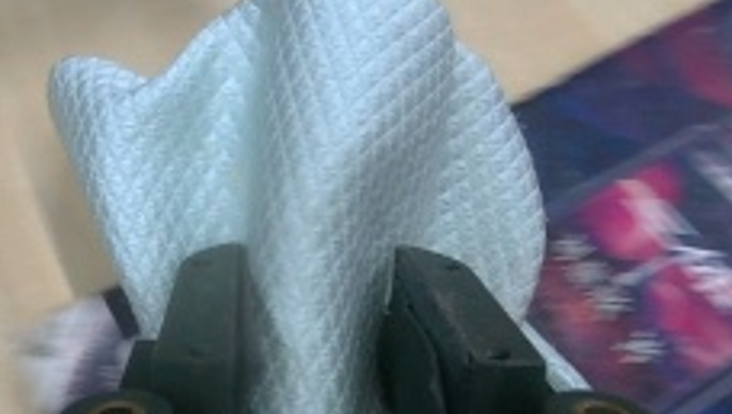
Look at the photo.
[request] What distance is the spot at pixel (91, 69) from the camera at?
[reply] 107 millimeters
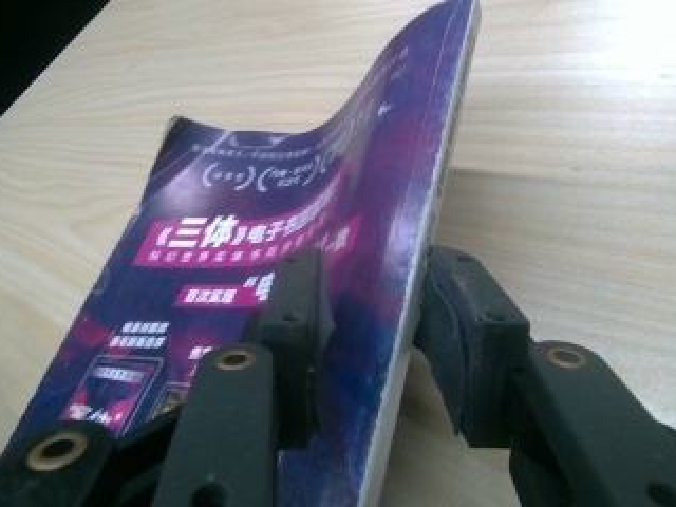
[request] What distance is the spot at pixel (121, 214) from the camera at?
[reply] 261 millimeters
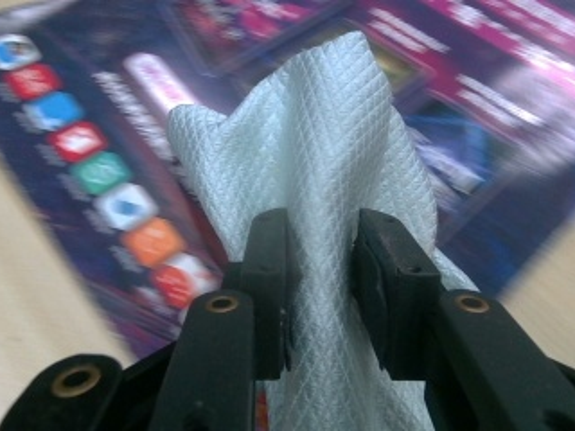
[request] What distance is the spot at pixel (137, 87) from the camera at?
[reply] 137 millimeters
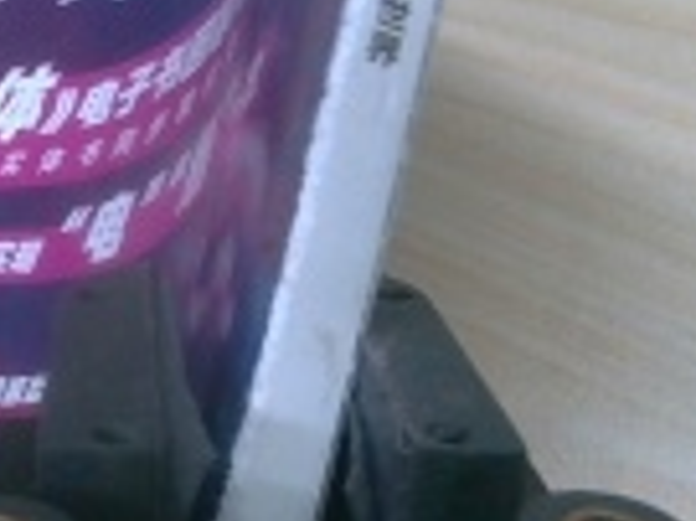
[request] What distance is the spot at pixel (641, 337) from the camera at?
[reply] 171 millimeters
